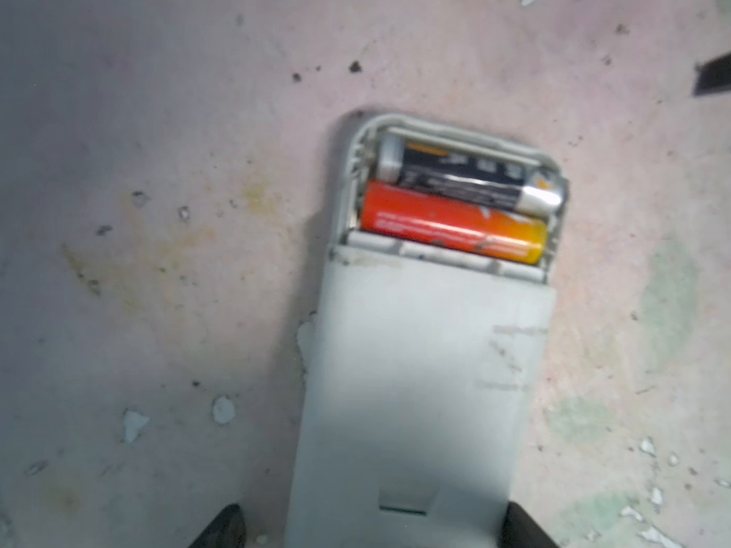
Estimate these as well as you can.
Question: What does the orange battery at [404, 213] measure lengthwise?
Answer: ~4.2 centimeters.

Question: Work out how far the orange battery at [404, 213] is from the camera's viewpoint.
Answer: ~7.5 centimeters.

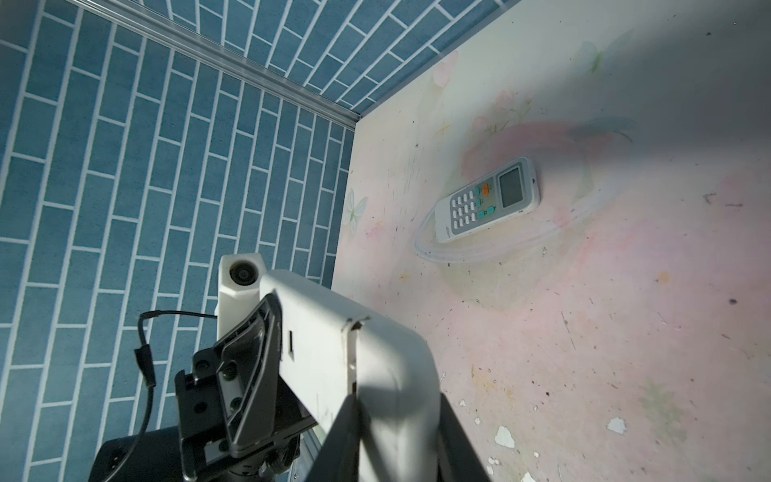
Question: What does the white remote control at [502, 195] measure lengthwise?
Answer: ~13.2 centimeters.

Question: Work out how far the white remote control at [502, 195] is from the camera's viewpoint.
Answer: ~29.1 centimeters.

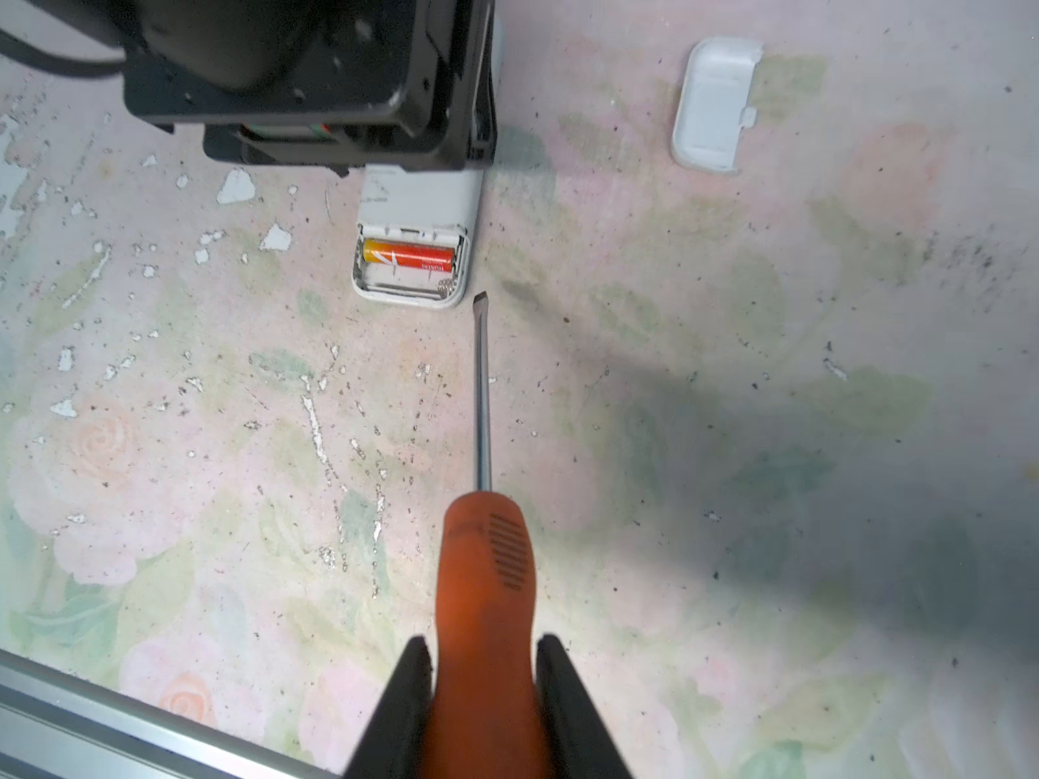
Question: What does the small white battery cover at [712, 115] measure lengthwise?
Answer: ~6.0 centimeters.

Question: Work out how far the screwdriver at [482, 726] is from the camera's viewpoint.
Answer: ~6.7 centimeters.

